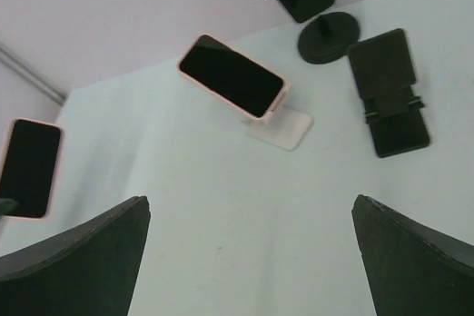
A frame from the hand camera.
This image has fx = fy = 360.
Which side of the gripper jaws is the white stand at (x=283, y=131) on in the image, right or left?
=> right
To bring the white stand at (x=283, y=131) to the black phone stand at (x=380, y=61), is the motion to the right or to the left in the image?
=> right
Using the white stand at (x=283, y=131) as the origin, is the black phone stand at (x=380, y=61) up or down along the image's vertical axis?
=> up
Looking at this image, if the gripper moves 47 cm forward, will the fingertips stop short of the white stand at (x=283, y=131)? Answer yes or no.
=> no
